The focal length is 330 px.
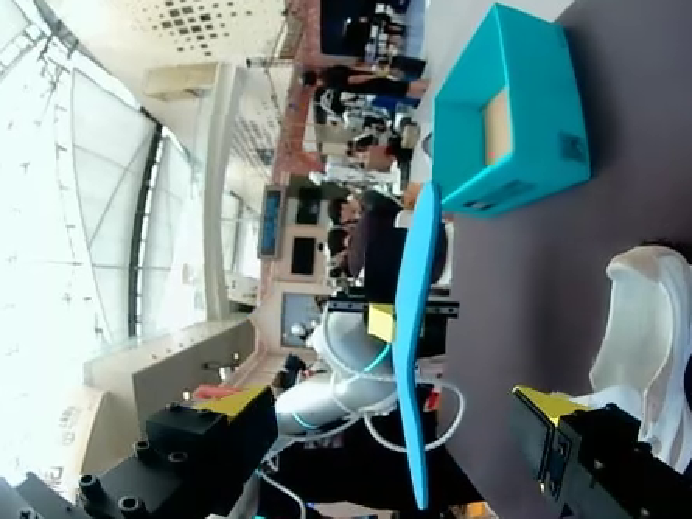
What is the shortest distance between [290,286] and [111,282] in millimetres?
4159

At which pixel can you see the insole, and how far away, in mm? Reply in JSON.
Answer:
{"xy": [408, 311], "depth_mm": 207}

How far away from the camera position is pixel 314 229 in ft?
22.68

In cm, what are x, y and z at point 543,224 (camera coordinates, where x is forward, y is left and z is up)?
(48.4, -33.4, 6.4)

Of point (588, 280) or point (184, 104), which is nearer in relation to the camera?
point (588, 280)

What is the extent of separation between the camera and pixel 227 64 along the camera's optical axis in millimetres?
5899

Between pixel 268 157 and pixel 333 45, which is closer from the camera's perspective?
pixel 333 45

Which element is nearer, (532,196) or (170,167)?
(532,196)

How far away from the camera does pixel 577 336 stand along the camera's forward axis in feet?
1.22

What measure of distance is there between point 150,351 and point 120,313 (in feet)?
3.86

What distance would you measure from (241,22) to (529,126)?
23.280 feet

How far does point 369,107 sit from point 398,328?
5.29 metres

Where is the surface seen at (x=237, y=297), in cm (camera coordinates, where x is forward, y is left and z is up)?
(771.7, 269.3, -90.4)

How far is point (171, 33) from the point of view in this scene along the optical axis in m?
5.31

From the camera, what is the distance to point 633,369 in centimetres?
19.1

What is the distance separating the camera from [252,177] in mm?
7364

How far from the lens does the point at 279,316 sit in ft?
23.15

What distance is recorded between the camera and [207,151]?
6.50 meters
